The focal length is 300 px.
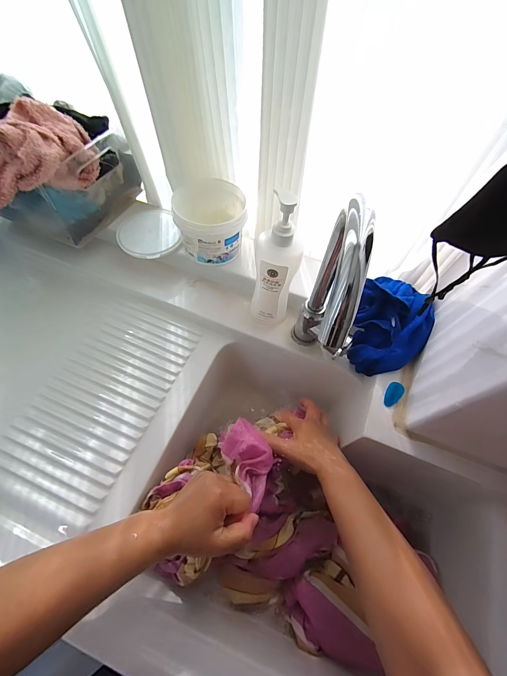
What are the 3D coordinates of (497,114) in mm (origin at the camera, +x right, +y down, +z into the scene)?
(287, -263, 352)

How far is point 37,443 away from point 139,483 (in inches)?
6.08

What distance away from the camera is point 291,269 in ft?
1.382

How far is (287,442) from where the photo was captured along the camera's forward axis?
0.407 m

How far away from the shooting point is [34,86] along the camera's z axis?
2.092 feet

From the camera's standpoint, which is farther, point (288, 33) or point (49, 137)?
point (49, 137)

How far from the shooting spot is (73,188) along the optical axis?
1.555 feet

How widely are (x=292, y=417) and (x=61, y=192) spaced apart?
49.9 centimetres

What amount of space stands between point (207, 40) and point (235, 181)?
0.182 meters

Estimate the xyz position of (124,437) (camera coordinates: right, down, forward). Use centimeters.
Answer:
(-18.5, 14.2, 42.7)

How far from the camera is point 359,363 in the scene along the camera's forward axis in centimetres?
45.8

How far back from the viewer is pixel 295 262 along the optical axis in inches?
16.32

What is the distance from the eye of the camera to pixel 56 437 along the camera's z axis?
1.372 ft

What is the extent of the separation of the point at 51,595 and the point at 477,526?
1.652 ft

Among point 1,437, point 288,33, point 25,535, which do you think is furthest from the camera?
point 1,437

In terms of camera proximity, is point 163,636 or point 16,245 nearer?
point 163,636

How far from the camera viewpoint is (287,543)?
0.412m

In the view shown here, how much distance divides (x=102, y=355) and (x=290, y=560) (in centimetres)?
41.0

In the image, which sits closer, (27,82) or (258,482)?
(258,482)

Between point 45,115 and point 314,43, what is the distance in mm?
392

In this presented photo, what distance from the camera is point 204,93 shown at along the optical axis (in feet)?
1.307

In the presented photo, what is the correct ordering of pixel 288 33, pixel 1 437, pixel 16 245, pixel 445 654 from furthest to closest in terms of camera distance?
pixel 16 245, pixel 1 437, pixel 288 33, pixel 445 654

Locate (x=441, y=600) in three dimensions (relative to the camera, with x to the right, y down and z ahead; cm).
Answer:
(16.9, 23.7, 26.9)
